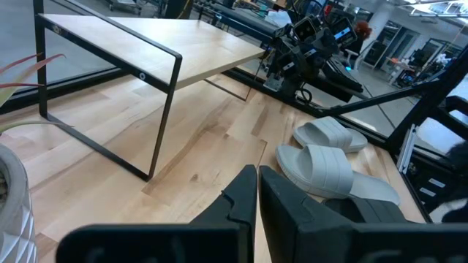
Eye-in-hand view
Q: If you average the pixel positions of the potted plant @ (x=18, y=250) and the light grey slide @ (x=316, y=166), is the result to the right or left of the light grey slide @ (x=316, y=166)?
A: Left
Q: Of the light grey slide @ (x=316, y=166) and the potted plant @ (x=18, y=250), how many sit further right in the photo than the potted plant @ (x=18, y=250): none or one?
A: One
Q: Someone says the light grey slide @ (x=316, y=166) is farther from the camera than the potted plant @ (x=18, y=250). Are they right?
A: Yes
